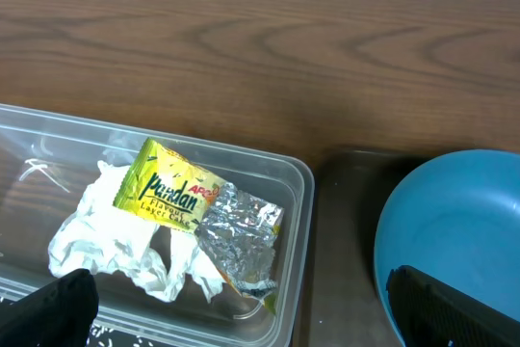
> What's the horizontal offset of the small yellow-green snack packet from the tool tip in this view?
Left: 5.5 cm
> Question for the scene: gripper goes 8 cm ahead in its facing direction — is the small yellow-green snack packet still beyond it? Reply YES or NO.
YES
